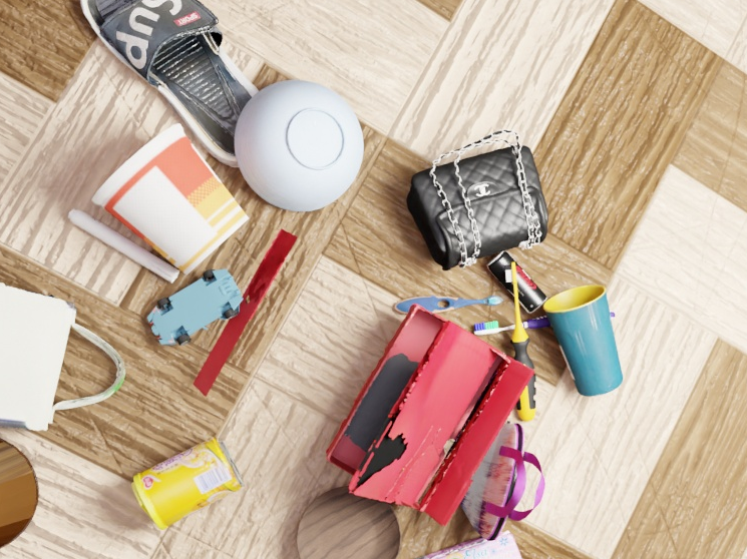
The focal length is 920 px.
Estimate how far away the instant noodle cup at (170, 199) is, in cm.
100.3
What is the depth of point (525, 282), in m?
1.116
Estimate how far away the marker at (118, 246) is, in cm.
103.0
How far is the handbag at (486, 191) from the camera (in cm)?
107.6
